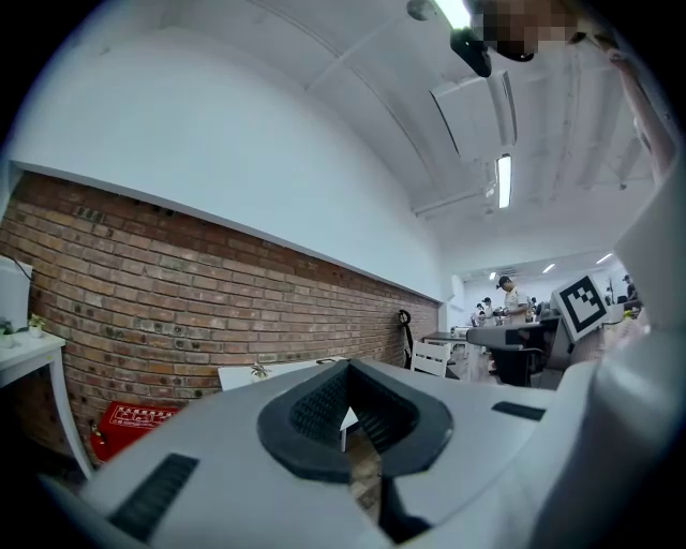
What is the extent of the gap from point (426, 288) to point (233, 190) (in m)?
2.579

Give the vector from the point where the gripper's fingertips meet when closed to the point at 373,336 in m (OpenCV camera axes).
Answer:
(0.266, 0.514, 1.352)

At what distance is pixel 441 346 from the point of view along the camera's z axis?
1071 mm

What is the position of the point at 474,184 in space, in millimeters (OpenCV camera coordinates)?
(2232, -1574, 2123)

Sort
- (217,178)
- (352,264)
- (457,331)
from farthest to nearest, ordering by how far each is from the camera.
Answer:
(457,331) → (352,264) → (217,178)

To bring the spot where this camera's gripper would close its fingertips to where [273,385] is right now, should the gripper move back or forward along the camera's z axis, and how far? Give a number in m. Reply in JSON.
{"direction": "back", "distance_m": 0.039}

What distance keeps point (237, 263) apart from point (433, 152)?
2.661 m

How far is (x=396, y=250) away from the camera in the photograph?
1748 mm

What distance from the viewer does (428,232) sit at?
2972 mm

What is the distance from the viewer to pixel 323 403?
73mm

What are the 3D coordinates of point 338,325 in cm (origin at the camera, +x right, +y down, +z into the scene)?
(-4.7, 36.9, 117.8)

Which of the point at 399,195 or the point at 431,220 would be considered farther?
the point at 431,220

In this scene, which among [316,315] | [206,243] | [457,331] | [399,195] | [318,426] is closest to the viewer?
[318,426]

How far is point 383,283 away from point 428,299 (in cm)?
164.2

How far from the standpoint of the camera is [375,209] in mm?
1552

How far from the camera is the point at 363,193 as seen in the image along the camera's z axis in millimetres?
1442

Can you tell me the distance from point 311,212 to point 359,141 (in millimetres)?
1413

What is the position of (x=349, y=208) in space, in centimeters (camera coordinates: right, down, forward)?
(4.4, -54.8, 125.1)

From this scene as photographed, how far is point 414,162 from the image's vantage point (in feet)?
6.319

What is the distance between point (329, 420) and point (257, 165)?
3.431 feet

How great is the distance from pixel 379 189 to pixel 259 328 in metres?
1.804

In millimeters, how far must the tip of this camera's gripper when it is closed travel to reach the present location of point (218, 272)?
840

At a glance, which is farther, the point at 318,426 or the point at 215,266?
the point at 215,266

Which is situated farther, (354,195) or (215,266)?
(354,195)

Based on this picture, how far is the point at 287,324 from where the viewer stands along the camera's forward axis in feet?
2.960

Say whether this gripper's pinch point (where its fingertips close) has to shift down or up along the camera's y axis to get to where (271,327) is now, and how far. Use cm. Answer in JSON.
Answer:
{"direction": "down", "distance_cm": 23.2}

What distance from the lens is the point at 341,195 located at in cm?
119.4
